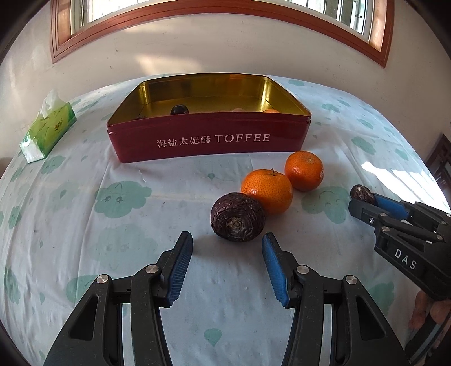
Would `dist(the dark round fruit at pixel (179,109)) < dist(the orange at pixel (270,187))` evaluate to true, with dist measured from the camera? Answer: No
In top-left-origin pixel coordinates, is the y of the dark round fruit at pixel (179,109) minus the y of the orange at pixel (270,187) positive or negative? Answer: Negative
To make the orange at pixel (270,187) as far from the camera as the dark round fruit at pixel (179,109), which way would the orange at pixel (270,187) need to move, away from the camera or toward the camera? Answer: Away from the camera
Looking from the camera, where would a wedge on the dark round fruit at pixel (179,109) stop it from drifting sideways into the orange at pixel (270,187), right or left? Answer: Right
